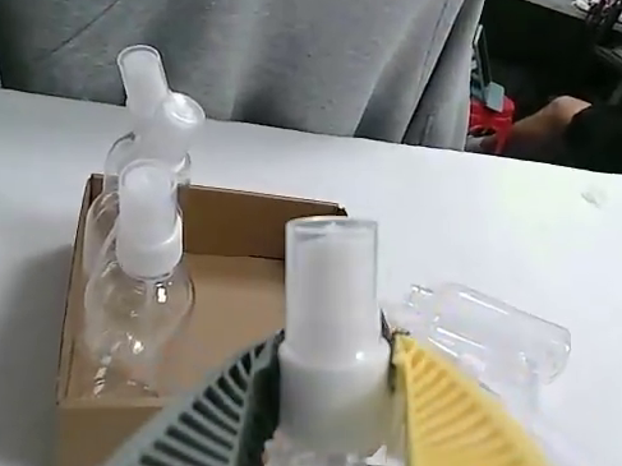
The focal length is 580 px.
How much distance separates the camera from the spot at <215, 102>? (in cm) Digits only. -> 51.9
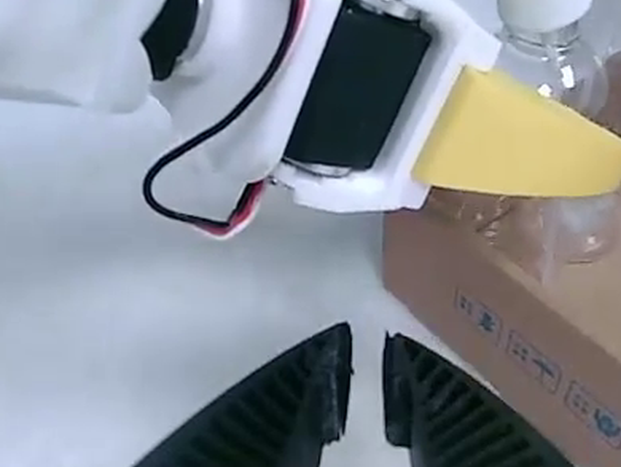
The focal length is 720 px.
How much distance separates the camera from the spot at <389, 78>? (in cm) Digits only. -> 13.0
